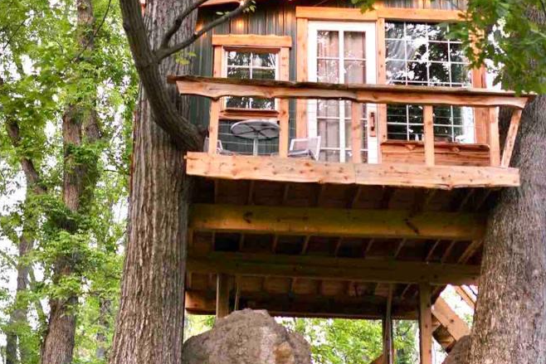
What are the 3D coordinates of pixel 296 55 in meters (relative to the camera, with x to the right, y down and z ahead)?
(0.32, -1.70, 11.59)

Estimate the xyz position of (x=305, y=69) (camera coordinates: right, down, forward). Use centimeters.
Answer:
(44, -151, 1151)

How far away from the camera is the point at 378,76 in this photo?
1138 centimetres

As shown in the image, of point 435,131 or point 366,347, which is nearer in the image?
point 435,131

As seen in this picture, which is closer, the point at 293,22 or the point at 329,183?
the point at 329,183

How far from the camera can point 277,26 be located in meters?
11.7

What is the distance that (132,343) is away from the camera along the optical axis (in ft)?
26.1

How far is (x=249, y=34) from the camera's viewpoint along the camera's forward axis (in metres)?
11.7

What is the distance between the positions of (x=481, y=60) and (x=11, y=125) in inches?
358

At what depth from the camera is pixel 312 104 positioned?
11320 mm

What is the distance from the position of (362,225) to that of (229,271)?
2.26 meters

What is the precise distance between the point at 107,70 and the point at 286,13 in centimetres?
404

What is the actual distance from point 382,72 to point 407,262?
8.29 feet

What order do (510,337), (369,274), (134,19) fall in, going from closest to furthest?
(134,19)
(510,337)
(369,274)

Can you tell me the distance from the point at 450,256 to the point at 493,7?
474 centimetres

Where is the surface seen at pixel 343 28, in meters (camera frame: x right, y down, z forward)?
(0.97, -2.09, 11.71)

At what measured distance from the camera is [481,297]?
8.90 meters

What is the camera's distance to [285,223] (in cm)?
934

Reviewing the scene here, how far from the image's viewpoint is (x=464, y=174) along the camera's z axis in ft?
28.5

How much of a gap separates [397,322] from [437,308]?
11.4 metres

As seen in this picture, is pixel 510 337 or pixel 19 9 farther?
pixel 19 9

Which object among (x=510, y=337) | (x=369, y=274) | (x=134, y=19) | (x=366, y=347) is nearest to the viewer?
(x=134, y=19)

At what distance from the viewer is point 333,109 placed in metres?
11.3
